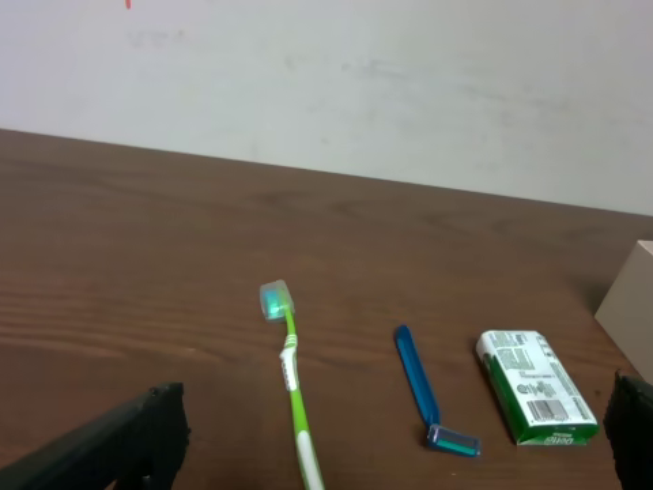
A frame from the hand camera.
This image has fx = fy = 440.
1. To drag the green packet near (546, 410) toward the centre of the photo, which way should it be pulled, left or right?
left
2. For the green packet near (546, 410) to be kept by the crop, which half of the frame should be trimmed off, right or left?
left
